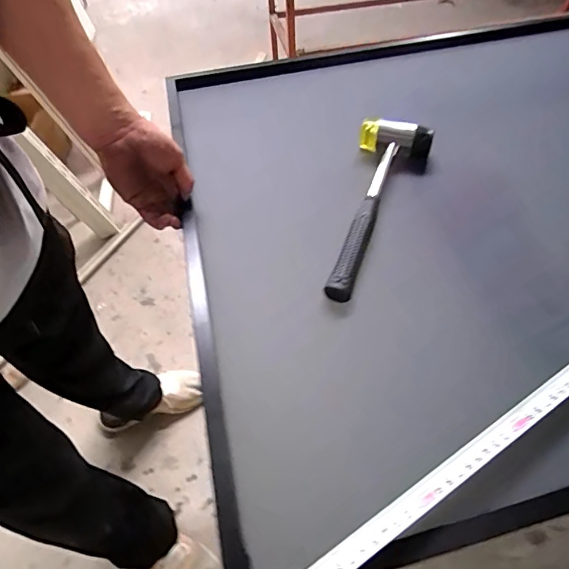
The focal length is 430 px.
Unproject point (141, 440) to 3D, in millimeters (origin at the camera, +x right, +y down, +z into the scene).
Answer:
(-384, 416, 1186)

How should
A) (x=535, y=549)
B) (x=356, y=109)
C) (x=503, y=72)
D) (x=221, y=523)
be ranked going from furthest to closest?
(x=356, y=109)
(x=535, y=549)
(x=503, y=72)
(x=221, y=523)

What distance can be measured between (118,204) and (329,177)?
92.6 cm

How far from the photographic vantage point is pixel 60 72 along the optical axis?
42.0 centimetres

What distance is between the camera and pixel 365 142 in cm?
60.4

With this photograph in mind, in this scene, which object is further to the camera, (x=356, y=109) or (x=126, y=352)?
(x=126, y=352)

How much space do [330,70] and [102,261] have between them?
3.280ft

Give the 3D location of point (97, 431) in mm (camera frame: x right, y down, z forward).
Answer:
(-490, 382, 1160)

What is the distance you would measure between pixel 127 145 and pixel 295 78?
1041 millimetres

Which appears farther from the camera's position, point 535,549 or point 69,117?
point 535,549

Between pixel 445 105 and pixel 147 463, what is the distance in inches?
44.19

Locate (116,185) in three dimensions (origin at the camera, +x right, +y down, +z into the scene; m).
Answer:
(-0.195, -0.115, 0.497)

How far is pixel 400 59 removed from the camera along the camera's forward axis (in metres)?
1.13

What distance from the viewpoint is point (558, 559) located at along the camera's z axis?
3.161ft

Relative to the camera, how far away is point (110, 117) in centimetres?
45.8

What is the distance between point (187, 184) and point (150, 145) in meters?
0.06

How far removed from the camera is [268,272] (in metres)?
1.18

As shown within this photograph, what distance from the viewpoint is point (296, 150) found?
131.7 centimetres

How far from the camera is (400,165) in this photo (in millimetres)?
584

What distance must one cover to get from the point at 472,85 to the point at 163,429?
3.750 feet

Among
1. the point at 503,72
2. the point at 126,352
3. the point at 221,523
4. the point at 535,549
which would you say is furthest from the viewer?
the point at 126,352

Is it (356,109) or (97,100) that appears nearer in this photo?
(97,100)

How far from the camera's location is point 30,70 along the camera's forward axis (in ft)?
1.37
